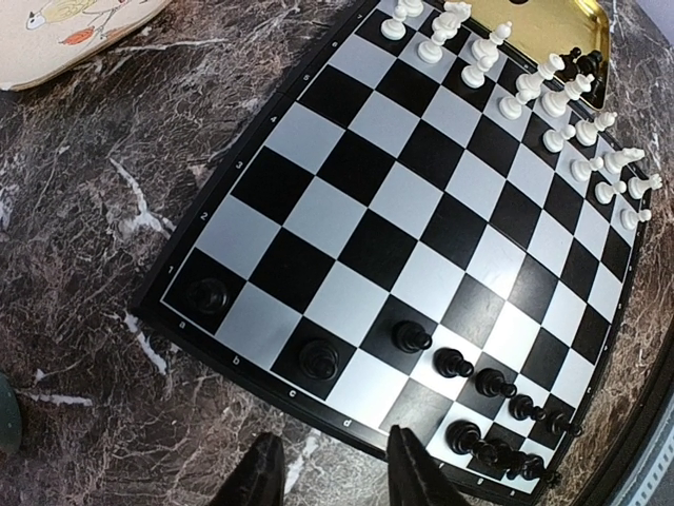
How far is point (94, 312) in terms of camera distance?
17.5cm

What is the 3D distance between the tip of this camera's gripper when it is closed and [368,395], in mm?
83

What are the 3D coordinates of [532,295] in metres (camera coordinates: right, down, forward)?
(0.120, 0.024, 0.189)

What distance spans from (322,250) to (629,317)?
0.834ft

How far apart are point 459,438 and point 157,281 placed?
176 mm

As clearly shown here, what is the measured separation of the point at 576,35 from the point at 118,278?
43.0cm

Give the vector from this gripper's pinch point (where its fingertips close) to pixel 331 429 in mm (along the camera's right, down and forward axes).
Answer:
(-1, 34, 75)

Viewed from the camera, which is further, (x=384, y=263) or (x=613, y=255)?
(x=613, y=255)

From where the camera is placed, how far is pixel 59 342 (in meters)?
0.17

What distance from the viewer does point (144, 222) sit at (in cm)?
18.5

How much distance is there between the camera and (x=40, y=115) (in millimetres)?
182

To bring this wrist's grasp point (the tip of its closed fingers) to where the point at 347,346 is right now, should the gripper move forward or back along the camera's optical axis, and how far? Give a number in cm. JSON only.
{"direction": "forward", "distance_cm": 8.1}

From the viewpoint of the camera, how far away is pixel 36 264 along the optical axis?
0.565ft

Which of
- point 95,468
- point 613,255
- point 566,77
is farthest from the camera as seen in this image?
point 566,77

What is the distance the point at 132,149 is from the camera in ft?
0.62

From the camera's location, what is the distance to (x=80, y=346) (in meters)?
0.17

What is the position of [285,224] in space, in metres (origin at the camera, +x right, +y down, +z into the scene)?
(-0.021, -0.015, 0.177)

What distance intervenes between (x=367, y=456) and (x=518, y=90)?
251 millimetres

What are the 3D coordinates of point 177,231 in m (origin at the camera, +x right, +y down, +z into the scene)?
(-0.076, -0.012, 0.171)

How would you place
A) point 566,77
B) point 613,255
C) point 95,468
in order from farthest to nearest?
point 566,77, point 613,255, point 95,468

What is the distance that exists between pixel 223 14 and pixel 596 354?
346 mm

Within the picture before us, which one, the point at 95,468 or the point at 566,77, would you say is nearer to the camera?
the point at 95,468

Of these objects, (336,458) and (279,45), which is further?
(279,45)

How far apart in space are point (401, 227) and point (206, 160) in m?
0.11

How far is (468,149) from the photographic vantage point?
19.5 centimetres

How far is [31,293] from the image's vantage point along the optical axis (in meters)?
0.17

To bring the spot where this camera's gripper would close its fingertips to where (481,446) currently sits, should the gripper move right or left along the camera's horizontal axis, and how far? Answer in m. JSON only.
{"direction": "right", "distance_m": 0.074}
